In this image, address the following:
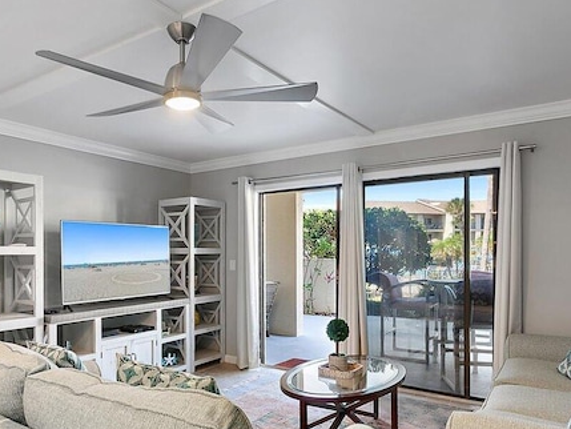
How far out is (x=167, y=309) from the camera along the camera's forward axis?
475cm

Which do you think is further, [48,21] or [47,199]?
[47,199]

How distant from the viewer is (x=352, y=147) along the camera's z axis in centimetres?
446

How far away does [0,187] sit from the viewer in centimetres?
350

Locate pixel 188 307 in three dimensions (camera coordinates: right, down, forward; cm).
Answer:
(-103, 98, 468)

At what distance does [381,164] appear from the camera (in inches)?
170

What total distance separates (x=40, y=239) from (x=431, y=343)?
346cm

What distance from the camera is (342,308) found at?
429cm

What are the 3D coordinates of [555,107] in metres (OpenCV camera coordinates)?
(1.98, -0.78, 3.58)

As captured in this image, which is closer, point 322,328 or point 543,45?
point 543,45

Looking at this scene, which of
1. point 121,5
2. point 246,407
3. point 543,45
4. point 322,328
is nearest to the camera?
point 121,5

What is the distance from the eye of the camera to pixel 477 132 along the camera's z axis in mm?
3910

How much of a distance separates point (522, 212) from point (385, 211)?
3.79ft

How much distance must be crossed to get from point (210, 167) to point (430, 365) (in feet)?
10.4

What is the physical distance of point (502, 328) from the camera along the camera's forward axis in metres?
3.66

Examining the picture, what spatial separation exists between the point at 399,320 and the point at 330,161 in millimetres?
1668

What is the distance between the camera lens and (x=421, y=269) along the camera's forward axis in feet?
14.0

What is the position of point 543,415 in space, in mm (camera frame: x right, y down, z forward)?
(1279, 1002, 2329)

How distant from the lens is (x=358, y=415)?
3.41 m

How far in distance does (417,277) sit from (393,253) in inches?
12.2

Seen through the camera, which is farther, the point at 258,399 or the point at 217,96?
the point at 258,399

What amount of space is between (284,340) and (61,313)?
3.90m

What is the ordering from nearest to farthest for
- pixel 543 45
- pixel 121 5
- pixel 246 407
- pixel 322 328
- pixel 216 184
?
pixel 121 5, pixel 543 45, pixel 246 407, pixel 216 184, pixel 322 328
